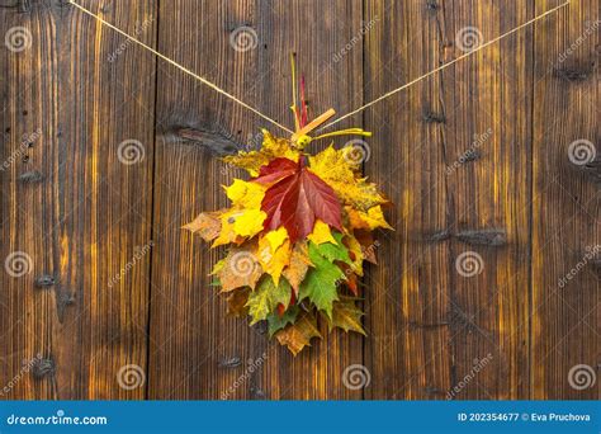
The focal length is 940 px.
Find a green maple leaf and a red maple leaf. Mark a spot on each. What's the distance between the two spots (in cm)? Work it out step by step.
Green maple leaf: pixel (325, 274), depth ≈ 110.3 cm
Red maple leaf: pixel (297, 199), depth ≈ 109.6 cm
Offset in the image plane ≈ 9.3 cm
Depth offset = 110.3 - 109.6 = 0.7 cm
Distance = √(offset in the image plane² + depth offset²) = √(9.3² + 0.7²) = 9.3 cm
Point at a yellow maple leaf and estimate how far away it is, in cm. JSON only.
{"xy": [345, 179], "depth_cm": 111.2}
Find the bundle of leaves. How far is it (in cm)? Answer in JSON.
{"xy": [296, 237], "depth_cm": 109.5}
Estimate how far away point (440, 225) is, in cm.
117.3
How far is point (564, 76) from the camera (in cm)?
117.5
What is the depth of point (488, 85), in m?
1.18
